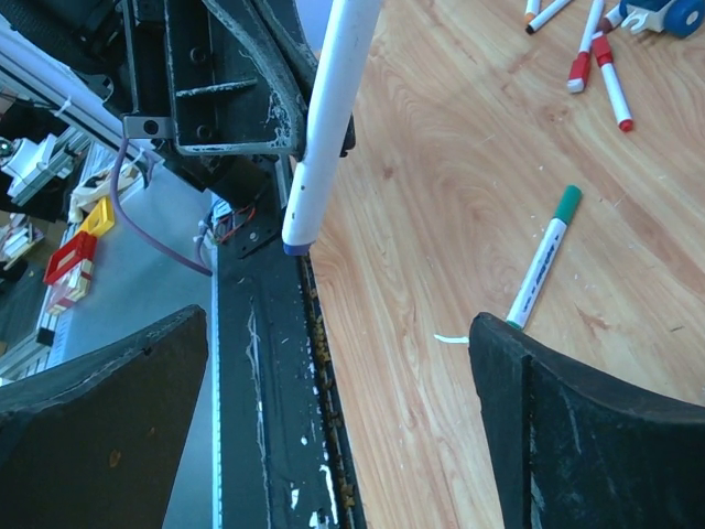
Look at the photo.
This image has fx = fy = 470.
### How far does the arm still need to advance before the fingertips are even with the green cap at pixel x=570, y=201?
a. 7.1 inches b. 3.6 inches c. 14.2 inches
a

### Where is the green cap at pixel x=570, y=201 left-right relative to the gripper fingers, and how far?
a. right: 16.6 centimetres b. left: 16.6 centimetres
a

